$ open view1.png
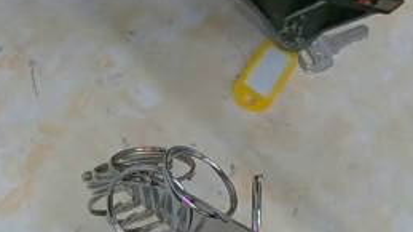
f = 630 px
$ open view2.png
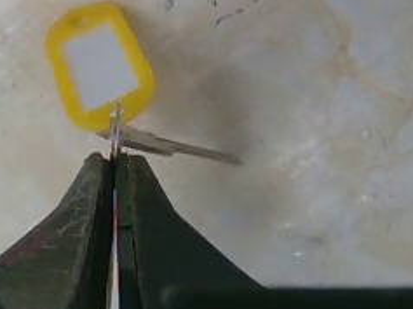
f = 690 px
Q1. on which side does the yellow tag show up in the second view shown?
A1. left

